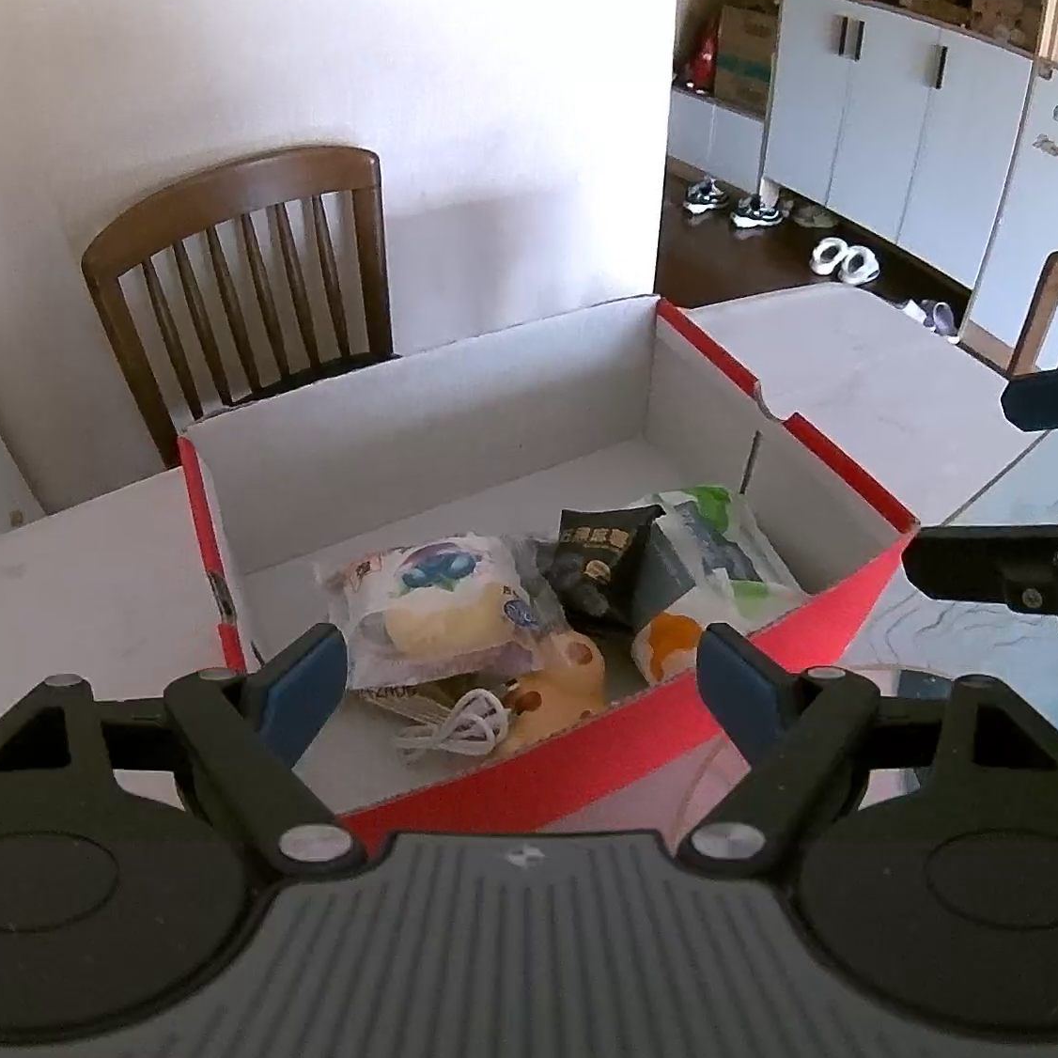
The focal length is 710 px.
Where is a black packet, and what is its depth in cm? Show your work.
Position in the image: (600, 547)
Opposite edges: (555, 544), (639, 568)
Size in pixels = √((639 − 555)² + (568 − 544)²) = 87 px
Real size ≈ 4.2 cm
Distance = focal length × real size ÷ size in pixels = 710 × 4.2 ÷ 87 = 34.3 cm
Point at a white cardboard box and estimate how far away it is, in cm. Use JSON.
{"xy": [611, 403], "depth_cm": 43.8}
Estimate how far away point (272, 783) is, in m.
0.069
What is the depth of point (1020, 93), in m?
1.431
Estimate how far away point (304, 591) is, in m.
0.376
